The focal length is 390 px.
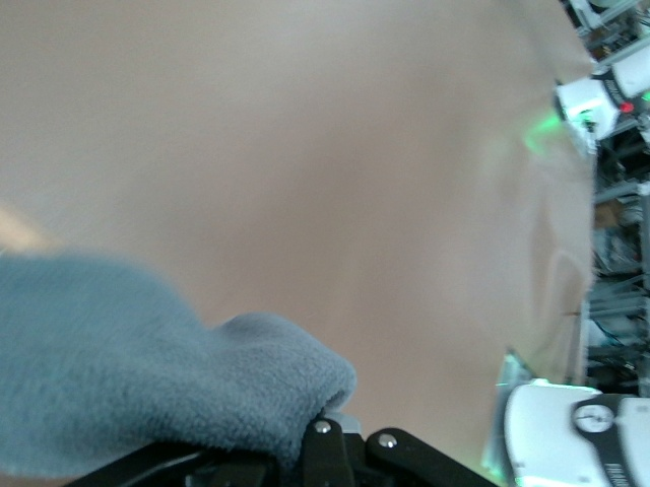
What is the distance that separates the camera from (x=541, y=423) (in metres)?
0.537

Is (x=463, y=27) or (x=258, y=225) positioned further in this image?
(x=463, y=27)

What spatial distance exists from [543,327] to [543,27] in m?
1.151

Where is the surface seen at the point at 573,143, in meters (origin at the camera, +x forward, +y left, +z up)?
(1.179, -0.741, 0.316)

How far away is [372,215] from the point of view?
1.691 feet

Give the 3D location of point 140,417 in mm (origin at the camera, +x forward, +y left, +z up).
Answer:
(118, 57, -51)

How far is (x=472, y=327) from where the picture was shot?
0.586m

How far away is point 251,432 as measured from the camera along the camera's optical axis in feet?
0.356

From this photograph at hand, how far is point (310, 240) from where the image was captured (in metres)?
0.438

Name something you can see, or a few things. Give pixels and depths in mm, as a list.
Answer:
- grey towel (143, 366): 133 mm

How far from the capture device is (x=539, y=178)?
36.50 inches

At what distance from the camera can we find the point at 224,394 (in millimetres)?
115

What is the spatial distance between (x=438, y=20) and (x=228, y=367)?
0.903 m

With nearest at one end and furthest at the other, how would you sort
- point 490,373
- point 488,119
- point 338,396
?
point 338,396, point 490,373, point 488,119

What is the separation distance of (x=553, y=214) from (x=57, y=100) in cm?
95.6

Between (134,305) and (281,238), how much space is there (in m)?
0.168

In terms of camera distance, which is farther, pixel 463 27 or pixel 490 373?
pixel 463 27

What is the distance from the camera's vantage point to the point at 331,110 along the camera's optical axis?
1.717 feet
